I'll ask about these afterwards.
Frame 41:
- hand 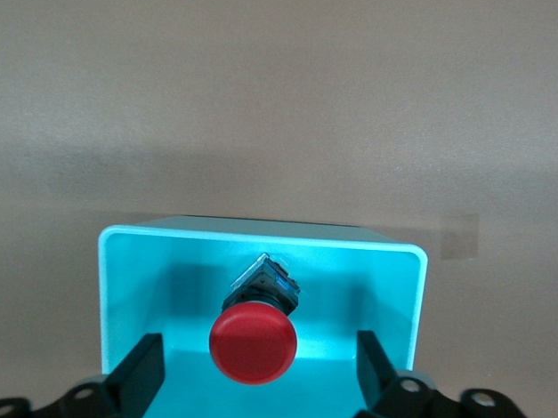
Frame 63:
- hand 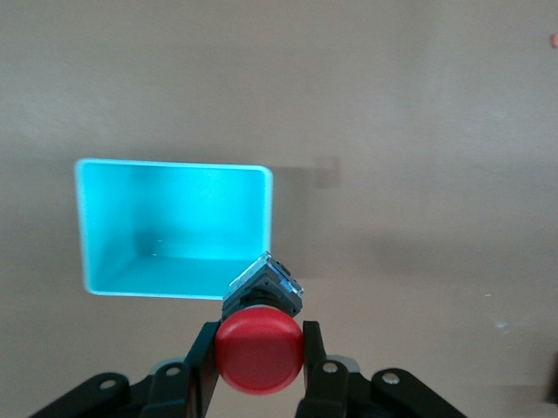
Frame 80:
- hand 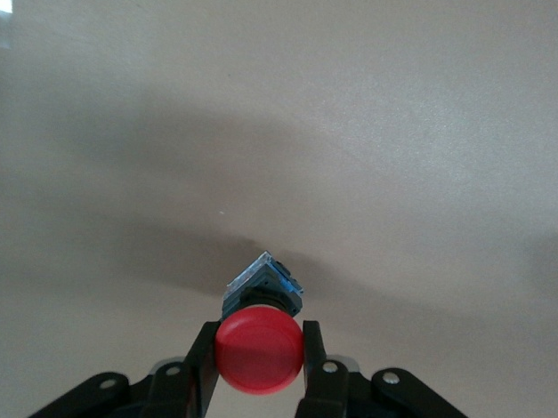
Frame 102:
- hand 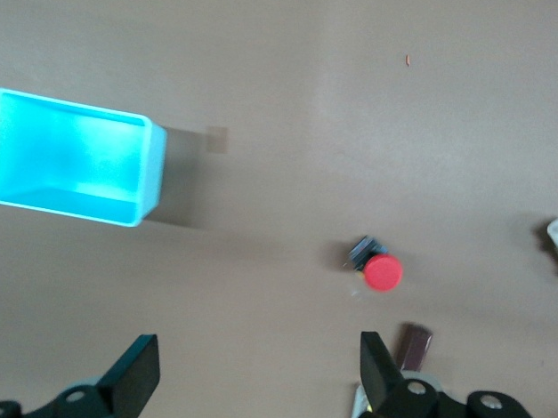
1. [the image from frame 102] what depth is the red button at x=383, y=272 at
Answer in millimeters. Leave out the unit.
360
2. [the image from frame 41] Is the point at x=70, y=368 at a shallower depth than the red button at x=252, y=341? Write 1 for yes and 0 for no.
0
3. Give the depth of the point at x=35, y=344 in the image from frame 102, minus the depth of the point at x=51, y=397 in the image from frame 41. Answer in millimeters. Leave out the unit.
197
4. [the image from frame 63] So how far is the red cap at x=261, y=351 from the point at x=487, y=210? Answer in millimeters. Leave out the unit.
293
